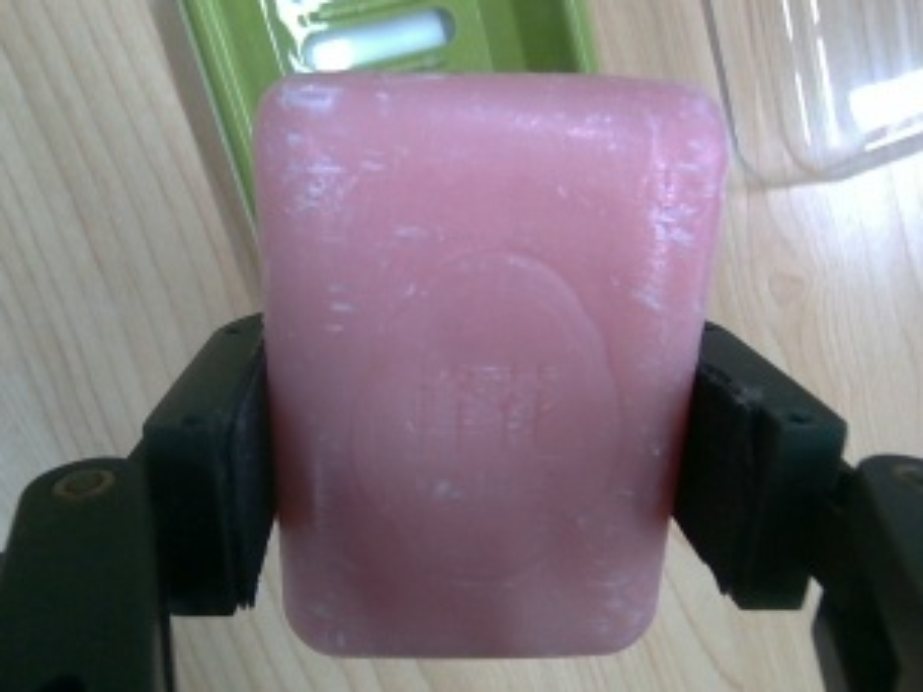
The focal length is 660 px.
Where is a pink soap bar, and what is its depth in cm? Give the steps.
Location: (484, 353)
Edge pixels: (490, 77), (490, 657)
Apparent size = 657 - 77 = 580 px
Real size ≈ 6.7 cm
Depth = focal length × real size / apparent size = 660 × 6.7 / 580 = 7.6 cm
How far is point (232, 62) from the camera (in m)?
0.140
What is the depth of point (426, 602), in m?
0.080
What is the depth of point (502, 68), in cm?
17.5
